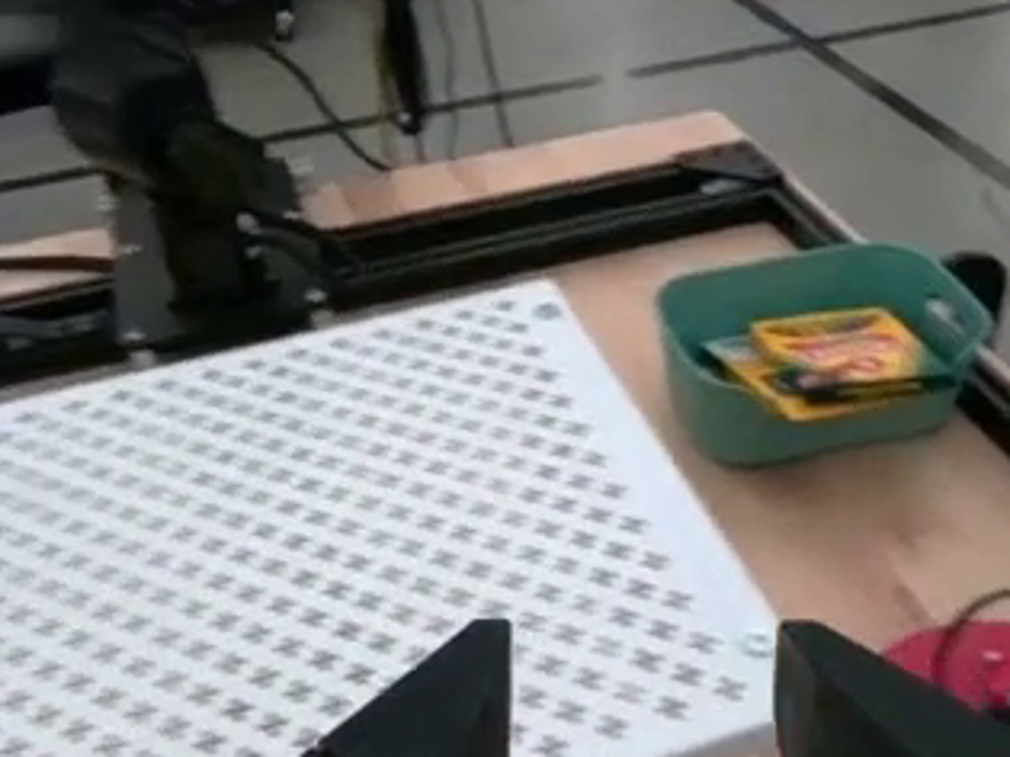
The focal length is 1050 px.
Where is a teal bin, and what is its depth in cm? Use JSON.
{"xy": [848, 274], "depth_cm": 57.1}
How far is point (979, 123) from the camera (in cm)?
285.0
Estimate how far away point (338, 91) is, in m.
3.108
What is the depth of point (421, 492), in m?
0.328
